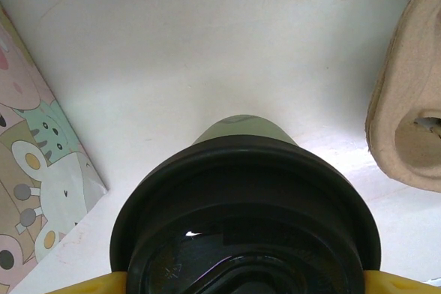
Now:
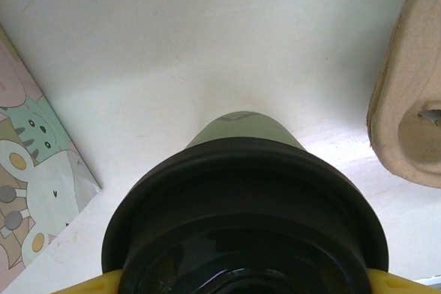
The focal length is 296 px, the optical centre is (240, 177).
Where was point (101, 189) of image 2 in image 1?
[108, 190]
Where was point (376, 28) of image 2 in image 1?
[374, 40]
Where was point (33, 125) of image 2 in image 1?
[46, 127]
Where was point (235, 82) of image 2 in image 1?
[240, 89]
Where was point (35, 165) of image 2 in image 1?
[48, 165]
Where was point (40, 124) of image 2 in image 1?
[52, 127]
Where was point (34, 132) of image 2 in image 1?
[47, 134]
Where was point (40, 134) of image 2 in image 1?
[53, 136]
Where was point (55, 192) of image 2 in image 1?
[65, 192]
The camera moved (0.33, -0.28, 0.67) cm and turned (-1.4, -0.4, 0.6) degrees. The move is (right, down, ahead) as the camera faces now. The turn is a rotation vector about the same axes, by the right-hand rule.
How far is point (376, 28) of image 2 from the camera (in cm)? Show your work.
Match in image 1: (374, 40)
Lens distortion: small
With the camera's turn undone = (374, 40) rotated by (1.4, 0.4, -0.6) degrees = (377, 29)
Parallax in x = 377 - 376 = 1 px, too small to triangulate
Depth by eye ≈ 15.8 cm
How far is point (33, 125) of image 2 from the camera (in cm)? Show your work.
Match in image 1: (46, 127)
Lens distortion: small
With the camera's turn undone = (46, 127) rotated by (1.4, 0.4, -0.6) degrees = (48, 122)
Parallax in x = 48 - 33 = 15 px
Pixels from centre = 48 - 240 = -192 px
Depth = (focal length · move right - pixels from centre · move ahead) / parallax = (296 · 0.33 - (-192) · 0.67) / 15 = (97.68 - (-128.64)) / 15 = 226.32 / 15 = 15.1 cm
